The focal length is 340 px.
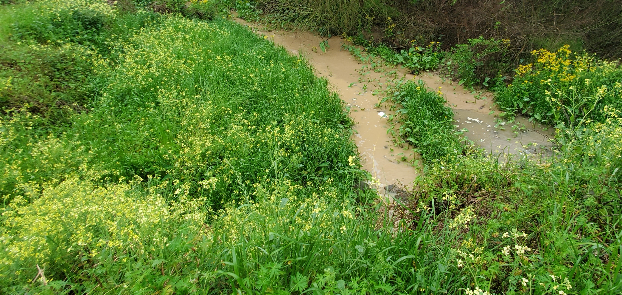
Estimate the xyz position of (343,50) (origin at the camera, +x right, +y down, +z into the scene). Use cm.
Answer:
(89, -254, 861)

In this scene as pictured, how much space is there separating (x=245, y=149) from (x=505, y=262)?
9.87 ft

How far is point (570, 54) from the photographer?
5.50 m

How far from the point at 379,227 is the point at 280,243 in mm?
946

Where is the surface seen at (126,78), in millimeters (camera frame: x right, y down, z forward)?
(-2688, -1048, 5311)

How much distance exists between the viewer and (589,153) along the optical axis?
2.85m

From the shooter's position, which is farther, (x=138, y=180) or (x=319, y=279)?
(x=138, y=180)

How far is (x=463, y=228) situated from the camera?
109 inches

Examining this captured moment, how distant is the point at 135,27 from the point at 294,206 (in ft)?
20.9

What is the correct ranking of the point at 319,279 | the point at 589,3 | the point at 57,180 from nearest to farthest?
1. the point at 319,279
2. the point at 57,180
3. the point at 589,3

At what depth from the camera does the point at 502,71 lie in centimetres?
616

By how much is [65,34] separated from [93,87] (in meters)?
1.90

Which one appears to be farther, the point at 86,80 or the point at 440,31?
the point at 440,31

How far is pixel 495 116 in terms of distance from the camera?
5.51 meters

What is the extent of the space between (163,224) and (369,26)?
7.68 meters

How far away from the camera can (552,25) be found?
622 cm

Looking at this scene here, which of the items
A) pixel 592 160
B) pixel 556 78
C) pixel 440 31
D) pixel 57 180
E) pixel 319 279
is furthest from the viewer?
pixel 440 31

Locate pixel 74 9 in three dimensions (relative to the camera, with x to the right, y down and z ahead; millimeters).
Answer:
(-4344, -2586, 6685)

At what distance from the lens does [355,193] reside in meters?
4.10

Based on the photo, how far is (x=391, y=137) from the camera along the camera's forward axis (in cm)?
531

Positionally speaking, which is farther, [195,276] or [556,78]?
[556,78]

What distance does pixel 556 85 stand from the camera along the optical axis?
5.06 metres

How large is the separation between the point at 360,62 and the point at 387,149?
3.54m
